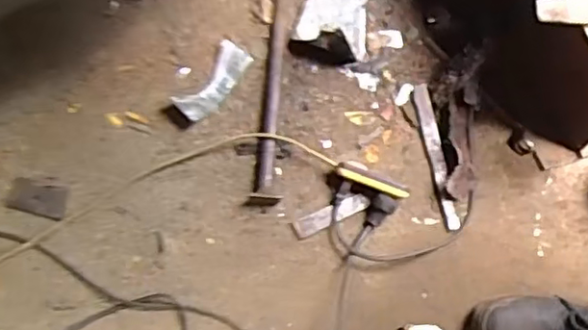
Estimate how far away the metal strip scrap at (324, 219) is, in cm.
93.0
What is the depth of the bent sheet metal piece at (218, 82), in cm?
95.4
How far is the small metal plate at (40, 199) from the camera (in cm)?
92.4
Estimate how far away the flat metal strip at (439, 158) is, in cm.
95.6
